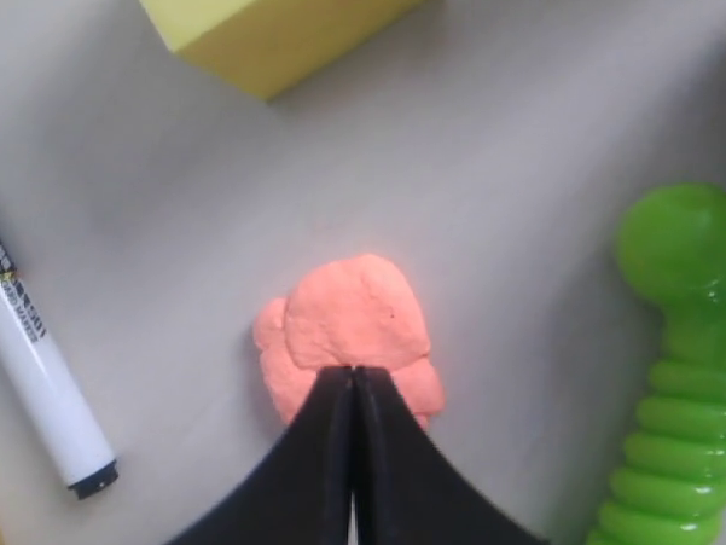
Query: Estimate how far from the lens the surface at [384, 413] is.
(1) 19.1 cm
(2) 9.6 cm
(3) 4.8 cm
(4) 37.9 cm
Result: 2
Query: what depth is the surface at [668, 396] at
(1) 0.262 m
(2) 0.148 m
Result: 2
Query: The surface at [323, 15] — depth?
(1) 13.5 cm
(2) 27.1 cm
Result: 1
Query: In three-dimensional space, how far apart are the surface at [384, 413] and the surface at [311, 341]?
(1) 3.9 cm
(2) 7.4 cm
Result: 2
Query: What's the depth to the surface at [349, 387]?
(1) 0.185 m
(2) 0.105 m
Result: 2
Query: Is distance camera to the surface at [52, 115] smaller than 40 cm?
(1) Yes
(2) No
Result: 1
